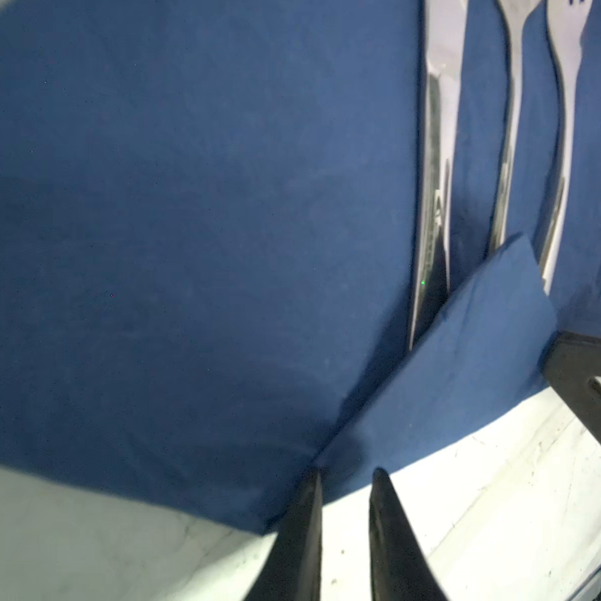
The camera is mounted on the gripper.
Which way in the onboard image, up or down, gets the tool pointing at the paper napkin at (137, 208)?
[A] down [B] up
B
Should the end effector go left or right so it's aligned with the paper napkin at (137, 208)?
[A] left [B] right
A
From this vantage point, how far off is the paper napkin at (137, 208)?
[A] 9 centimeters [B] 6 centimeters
B
